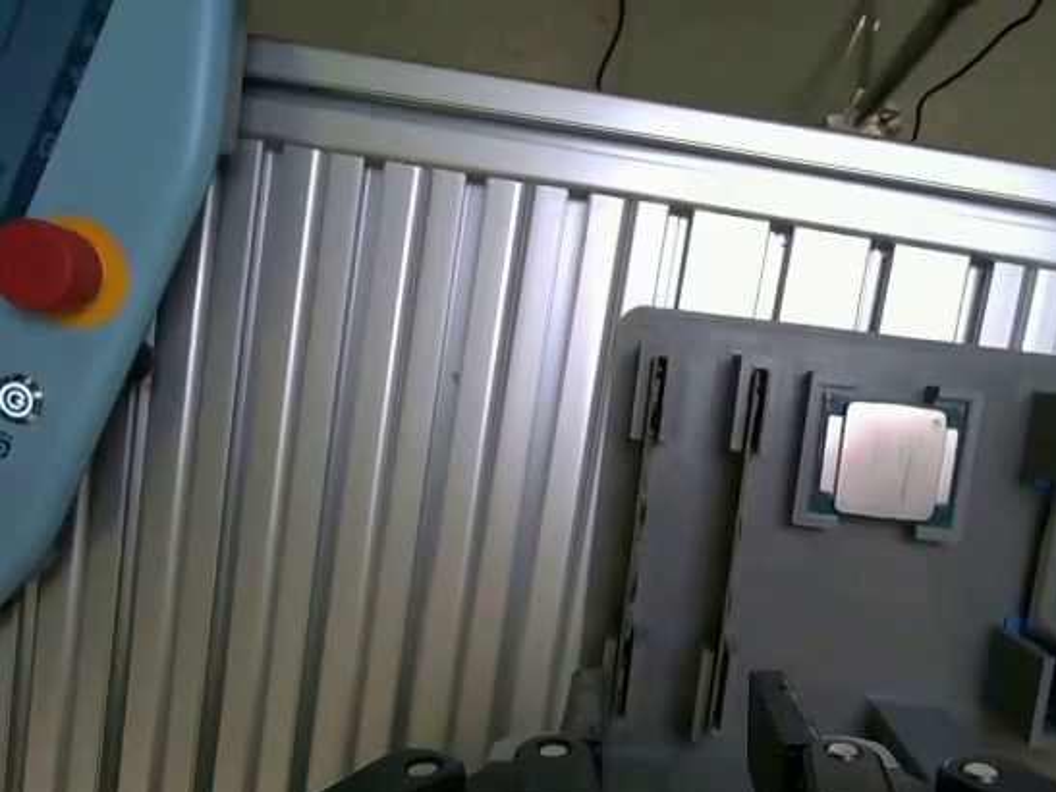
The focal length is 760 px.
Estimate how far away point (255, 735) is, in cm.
31.5
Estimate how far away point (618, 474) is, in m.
0.298
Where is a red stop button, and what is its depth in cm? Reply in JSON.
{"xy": [49, 261], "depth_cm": 23.6}
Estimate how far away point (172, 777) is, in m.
0.317
